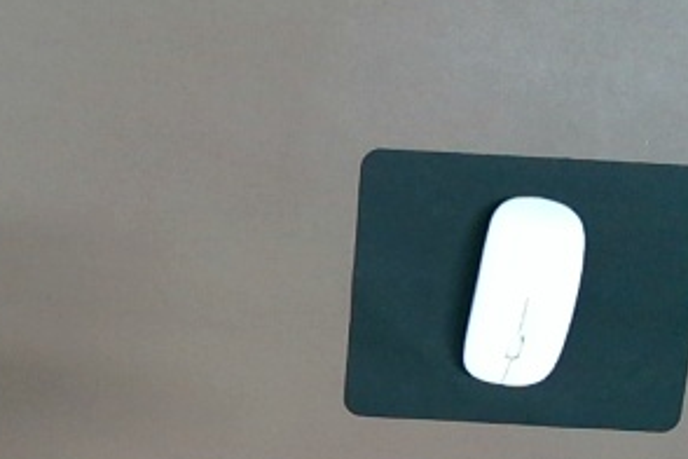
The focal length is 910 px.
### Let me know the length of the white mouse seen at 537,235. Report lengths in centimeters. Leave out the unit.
11.1

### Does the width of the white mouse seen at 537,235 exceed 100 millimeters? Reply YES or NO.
NO

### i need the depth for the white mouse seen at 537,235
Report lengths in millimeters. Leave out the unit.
527

